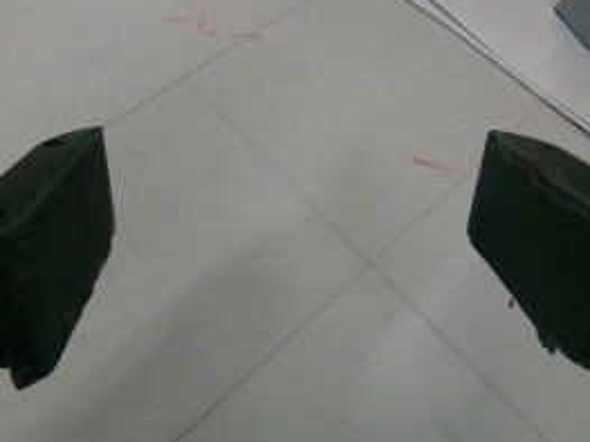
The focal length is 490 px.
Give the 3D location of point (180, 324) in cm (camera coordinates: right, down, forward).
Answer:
(-3.3, 2.9, 13.7)

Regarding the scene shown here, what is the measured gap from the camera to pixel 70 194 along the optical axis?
81 millimetres

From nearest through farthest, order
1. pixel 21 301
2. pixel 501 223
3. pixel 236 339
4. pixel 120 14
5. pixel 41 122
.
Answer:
1. pixel 21 301
2. pixel 501 223
3. pixel 236 339
4. pixel 41 122
5. pixel 120 14

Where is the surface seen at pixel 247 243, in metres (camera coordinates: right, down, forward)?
(-0.015, 0.007, 0.149)

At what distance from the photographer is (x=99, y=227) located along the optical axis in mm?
93

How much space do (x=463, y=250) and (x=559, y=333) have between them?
7.0cm

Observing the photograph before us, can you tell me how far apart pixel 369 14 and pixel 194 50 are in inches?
2.75

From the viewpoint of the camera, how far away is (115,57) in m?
0.171

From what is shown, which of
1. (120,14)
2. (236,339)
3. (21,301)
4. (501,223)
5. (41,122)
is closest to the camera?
(21,301)

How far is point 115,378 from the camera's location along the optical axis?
130mm

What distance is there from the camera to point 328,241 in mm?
151

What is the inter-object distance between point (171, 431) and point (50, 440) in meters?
0.031

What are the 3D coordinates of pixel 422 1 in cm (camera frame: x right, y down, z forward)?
(5.0, -8.7, 19.3)

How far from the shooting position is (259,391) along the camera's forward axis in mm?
132

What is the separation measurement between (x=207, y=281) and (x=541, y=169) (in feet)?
0.302

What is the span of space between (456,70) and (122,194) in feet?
0.418

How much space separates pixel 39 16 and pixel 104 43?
1.16 inches

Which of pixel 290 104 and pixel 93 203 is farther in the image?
pixel 290 104

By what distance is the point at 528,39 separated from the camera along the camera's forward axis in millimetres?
189

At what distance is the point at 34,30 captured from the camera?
0.173 metres

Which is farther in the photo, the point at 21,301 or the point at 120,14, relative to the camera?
the point at 120,14

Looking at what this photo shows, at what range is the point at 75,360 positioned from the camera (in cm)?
13.0

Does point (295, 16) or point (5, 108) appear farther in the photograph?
point (295, 16)
